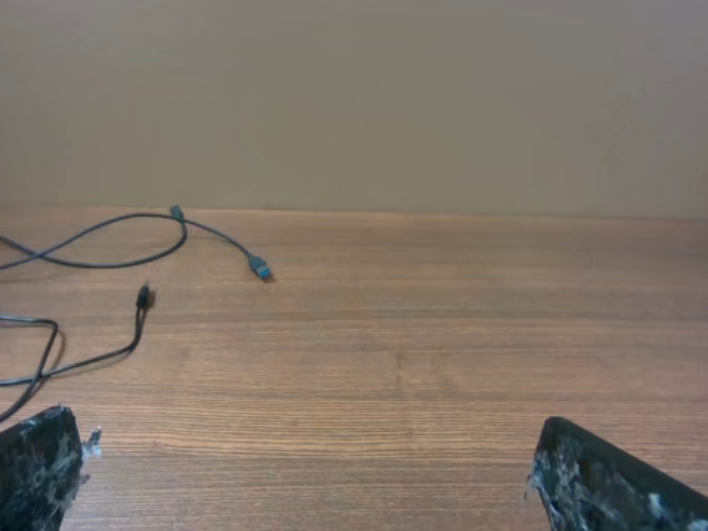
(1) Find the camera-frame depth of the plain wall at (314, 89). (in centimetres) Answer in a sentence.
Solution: The distance between the lens and the plain wall at (314, 89) is 55.0cm.
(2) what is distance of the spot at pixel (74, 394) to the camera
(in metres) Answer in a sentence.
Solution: The camera is separated from the spot at pixel (74, 394) by 0.318m.
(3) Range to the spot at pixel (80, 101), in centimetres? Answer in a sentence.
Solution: In camera coordinates, the spot at pixel (80, 101) has a depth of 53.6cm.
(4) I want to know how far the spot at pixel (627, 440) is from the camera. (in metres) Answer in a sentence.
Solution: Along the camera's viewing axis, the spot at pixel (627, 440) is 0.328m out.
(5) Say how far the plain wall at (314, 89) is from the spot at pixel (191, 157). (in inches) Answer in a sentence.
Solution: The segment joining the plain wall at (314, 89) and the spot at pixel (191, 157) has a length of 6.8in.
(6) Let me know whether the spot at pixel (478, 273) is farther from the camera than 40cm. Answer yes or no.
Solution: Yes.
